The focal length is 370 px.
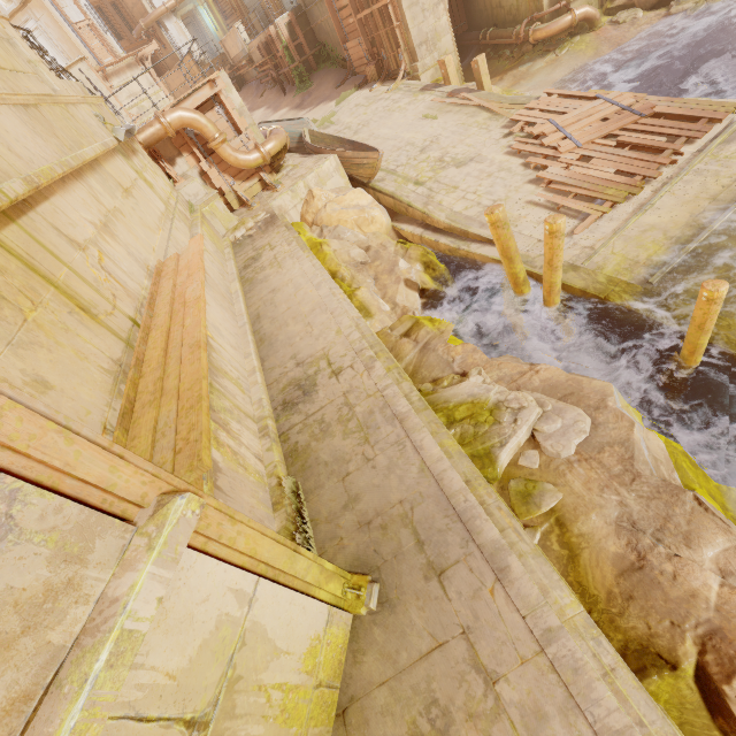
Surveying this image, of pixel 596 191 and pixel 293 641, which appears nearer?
pixel 293 641

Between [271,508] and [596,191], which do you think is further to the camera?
[596,191]

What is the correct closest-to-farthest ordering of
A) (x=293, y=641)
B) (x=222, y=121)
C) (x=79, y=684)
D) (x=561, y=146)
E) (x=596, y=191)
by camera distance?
(x=79, y=684) < (x=293, y=641) < (x=596, y=191) < (x=561, y=146) < (x=222, y=121)

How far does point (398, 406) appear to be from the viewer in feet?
13.4

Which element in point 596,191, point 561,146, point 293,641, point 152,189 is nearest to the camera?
point 293,641

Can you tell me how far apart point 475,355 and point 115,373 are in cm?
511

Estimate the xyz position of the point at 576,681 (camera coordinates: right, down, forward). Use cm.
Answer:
(122, 184, 216)

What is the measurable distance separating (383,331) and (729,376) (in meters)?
5.92

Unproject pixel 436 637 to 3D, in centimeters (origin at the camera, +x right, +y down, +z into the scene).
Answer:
(48, 190, 260)

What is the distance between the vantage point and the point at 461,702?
233 cm

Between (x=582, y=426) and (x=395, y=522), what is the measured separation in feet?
9.33

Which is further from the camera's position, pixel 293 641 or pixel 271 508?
pixel 271 508

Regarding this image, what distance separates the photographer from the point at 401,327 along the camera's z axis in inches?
308

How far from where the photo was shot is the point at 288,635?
2291 millimetres

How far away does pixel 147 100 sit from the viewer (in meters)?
26.6

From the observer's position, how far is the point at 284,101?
72.3 ft

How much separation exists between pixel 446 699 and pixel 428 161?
1366 cm

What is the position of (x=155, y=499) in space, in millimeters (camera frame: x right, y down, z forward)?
(-968, 601, 1680)

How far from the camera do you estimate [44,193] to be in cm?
391

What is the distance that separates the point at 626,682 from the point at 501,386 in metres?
3.42

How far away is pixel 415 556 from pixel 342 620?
731mm

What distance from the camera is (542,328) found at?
851cm

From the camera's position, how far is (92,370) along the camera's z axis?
295 cm
